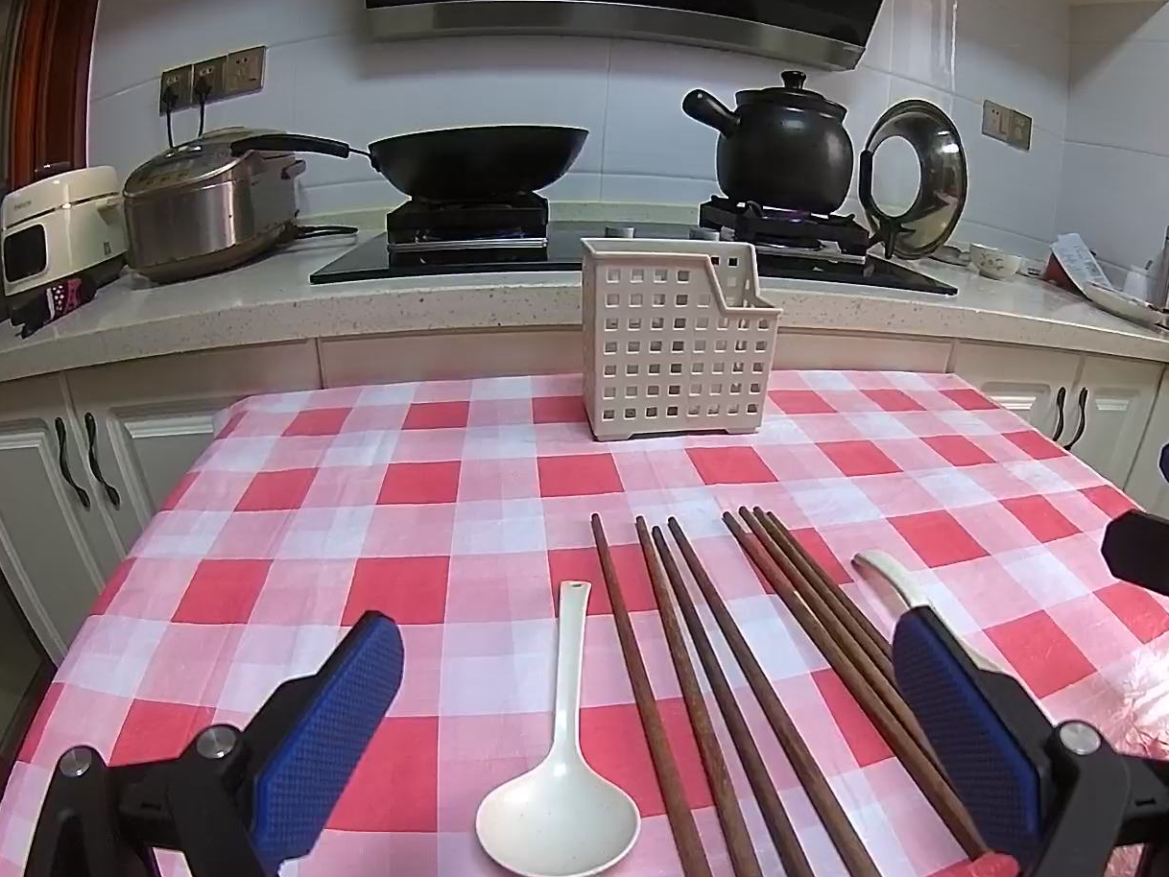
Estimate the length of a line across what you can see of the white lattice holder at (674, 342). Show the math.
Actual span: about 14.9 cm
Edge pixels: (584, 339), (777, 337)
Apparent span = sqrt((777 - 584)^2 + (339 - 337)^2) = 193 px
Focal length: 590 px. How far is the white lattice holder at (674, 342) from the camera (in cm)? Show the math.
Distance from the camera = focal length * actual span / apparent span = 590 * 14.9 / 193 = 45.5 cm
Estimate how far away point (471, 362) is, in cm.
55.8
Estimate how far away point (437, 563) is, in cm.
31.5
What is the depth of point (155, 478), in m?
0.54
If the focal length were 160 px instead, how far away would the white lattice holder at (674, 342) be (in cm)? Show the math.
Distance from the camera = focal length * actual span / apparent span = 160 * 14.9 / 193 = 12.4 cm
